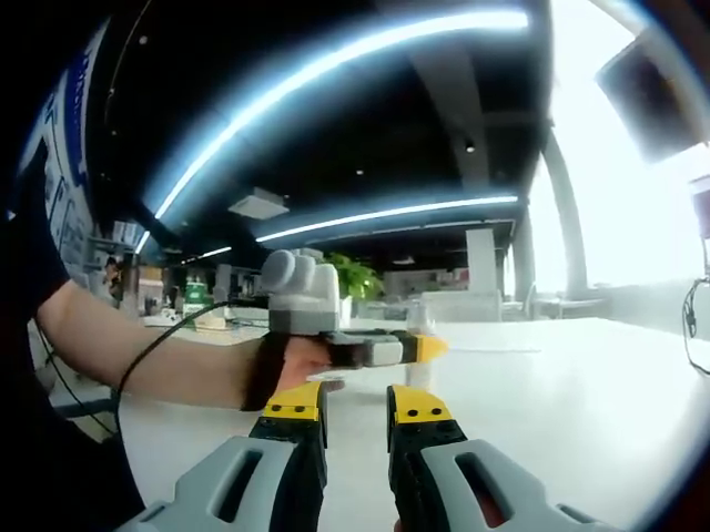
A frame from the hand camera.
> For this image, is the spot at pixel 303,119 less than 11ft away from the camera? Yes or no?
yes
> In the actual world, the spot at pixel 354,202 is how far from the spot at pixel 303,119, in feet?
6ft
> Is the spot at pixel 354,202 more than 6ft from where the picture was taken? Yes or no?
yes
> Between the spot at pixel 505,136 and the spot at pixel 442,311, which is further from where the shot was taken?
the spot at pixel 505,136
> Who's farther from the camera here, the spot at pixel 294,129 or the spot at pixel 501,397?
the spot at pixel 294,129
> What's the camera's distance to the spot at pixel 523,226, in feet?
13ft
